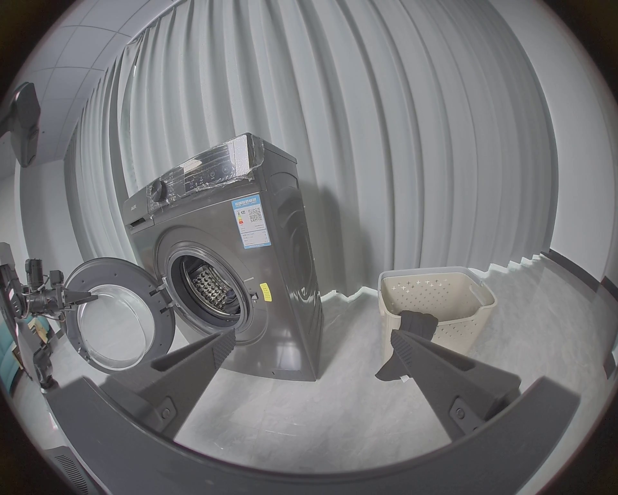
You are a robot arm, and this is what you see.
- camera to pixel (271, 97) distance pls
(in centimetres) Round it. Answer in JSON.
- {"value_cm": 69}
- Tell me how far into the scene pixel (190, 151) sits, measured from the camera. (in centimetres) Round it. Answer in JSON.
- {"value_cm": 79}
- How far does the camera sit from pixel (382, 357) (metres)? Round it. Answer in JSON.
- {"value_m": 0.54}
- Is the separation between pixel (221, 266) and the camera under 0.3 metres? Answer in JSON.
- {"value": false}
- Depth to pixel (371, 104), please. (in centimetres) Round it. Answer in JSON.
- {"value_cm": 62}
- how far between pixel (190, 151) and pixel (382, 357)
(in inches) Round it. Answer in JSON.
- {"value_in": 56}
